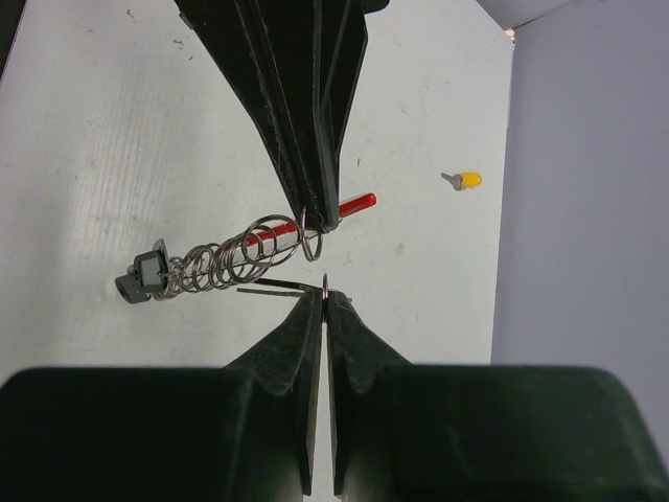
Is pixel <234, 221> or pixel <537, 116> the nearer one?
Pixel <234, 221>

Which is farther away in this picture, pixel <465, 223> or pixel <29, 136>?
Pixel <465, 223>

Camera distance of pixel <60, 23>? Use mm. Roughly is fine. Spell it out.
Three hundred fourteen millimetres

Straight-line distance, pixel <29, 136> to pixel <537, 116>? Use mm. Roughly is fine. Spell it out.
Seven hundred sixty-two millimetres

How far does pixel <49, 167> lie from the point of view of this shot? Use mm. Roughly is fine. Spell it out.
Three hundred four millimetres

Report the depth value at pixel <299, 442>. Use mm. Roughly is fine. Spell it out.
Sixty-eight millimetres

